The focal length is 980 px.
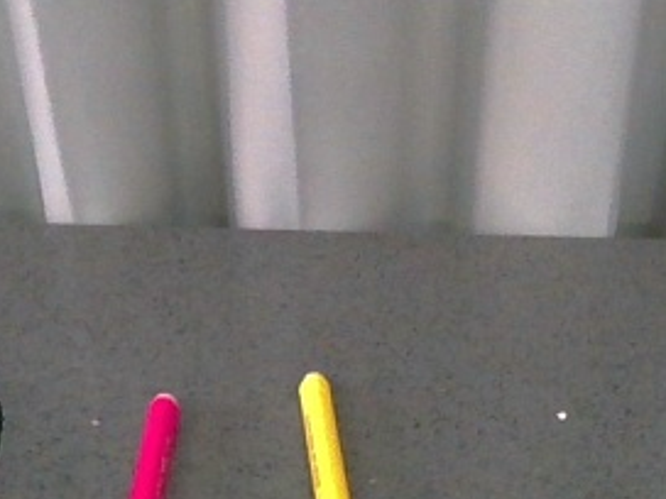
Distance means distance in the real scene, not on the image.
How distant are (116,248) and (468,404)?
0.850 feet

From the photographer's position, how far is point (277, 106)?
1.963ft

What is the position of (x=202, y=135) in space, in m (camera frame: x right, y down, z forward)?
(-0.090, -0.079, 0.668)

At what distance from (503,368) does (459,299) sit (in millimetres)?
66

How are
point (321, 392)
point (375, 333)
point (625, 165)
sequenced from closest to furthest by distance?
1. point (321, 392)
2. point (375, 333)
3. point (625, 165)

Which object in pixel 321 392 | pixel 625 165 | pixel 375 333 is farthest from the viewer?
pixel 625 165

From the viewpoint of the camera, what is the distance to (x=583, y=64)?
584mm

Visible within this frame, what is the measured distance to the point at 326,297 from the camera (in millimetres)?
593

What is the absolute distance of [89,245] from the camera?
25.27 inches

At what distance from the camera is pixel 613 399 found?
51.7 cm

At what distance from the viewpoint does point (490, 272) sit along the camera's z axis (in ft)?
2.01

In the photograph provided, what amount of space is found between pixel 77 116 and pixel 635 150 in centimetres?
36.3

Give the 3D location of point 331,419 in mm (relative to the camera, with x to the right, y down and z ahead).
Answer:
(-1, 83, 490)

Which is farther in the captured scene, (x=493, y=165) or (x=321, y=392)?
(x=493, y=165)

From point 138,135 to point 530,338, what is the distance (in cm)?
28.9

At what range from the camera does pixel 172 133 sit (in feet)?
2.19

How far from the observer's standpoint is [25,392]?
52.3 centimetres

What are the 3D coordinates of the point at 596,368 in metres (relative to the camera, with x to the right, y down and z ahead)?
(0.141, 0.063, 0.538)

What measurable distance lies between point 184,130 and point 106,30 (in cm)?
9.9

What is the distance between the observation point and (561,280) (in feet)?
1.99

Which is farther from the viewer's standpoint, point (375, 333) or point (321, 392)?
point (375, 333)

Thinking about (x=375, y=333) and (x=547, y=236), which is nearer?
(x=375, y=333)

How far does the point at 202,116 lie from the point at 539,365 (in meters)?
0.28
